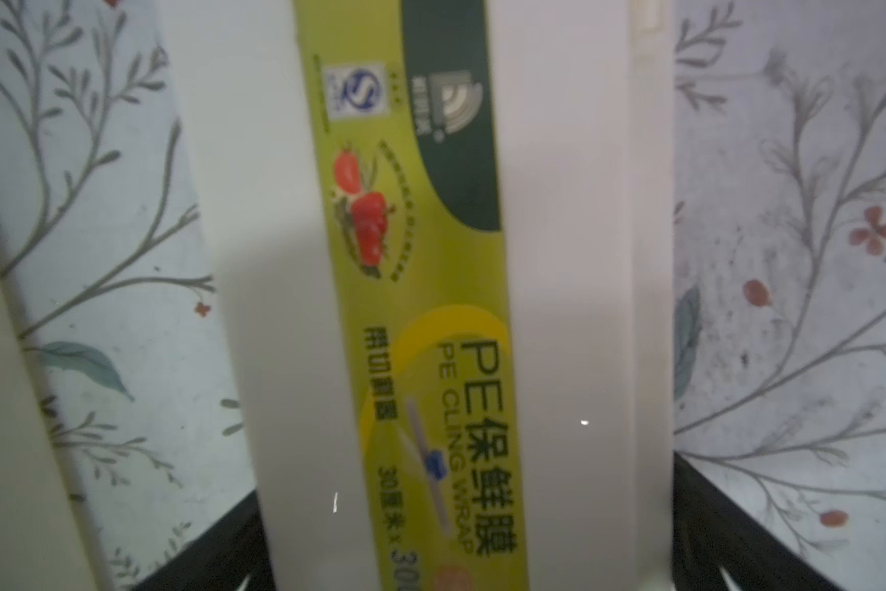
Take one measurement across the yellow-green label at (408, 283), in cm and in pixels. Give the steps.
True span ≈ 3.0 cm
Opposite edges: (337, 290), (505, 275)
Apparent span = √((505 - 337)² + (290 - 275)²) = 169 px
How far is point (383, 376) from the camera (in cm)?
6.3
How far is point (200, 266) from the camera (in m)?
0.09
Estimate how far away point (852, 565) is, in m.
0.10
